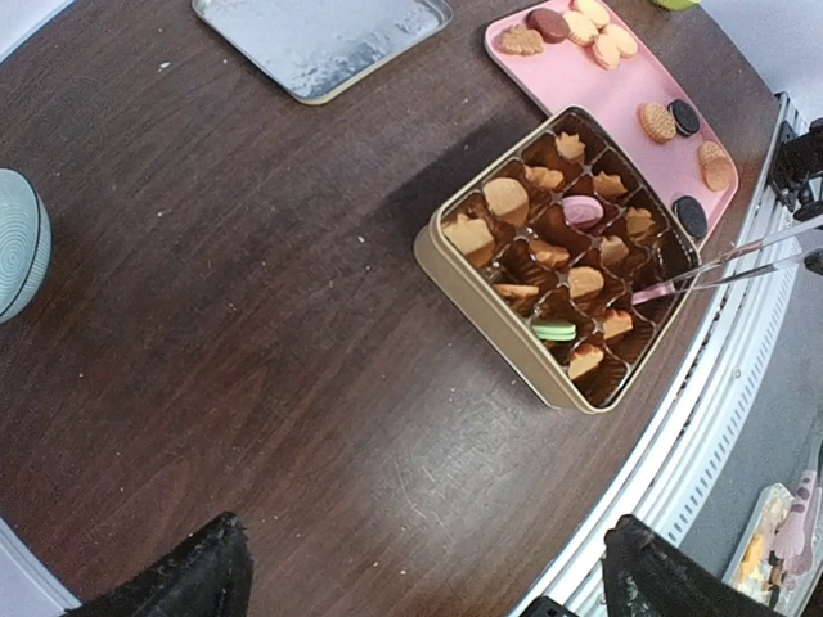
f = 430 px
The gap between the jaw tips and the pink tray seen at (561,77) is about 430 mm.
For the jaws to point directly at the pink cookie seen at (584,211), the camera frame direction is up.
The arm's lateral step to align the jaws with the pink cookie seen at (584,211) is 118 mm right.
